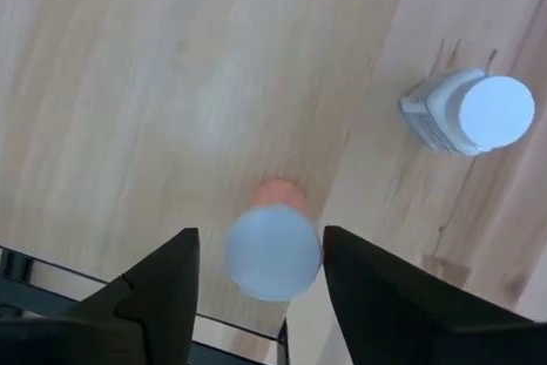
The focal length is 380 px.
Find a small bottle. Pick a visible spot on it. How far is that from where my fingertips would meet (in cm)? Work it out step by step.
Where the fingertips would meet: at (260, 245), depth ~ 11.0 cm
Small bottle: at (274, 251), depth ~ 9.9 cm
Ahead = object depth - fingertip depth = 9.9 - 11.0 = -1.1 cm
Right of the fingertips ~ 0.2 cm
Down from the fingertips ~ 0.0 cm
Total distance = sqrt(ahead**2 + right**2 + down**2) = sqrt((-1.1)**2 + 0.2**2 + 0.0**2) = 1.1 cm
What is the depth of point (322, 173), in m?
0.157
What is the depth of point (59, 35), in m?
0.158
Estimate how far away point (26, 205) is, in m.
0.172
